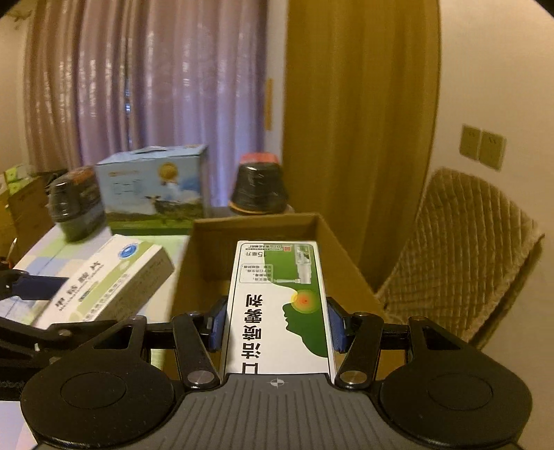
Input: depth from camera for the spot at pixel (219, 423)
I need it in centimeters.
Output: 4.0
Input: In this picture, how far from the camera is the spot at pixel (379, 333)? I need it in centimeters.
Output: 7.7
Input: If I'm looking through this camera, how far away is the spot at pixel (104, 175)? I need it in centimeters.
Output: 52.2
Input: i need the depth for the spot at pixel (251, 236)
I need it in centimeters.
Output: 43.4
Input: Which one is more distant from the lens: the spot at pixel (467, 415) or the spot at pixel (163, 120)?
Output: spot at pixel (163, 120)
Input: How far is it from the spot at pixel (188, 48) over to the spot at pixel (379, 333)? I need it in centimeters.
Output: 161.4
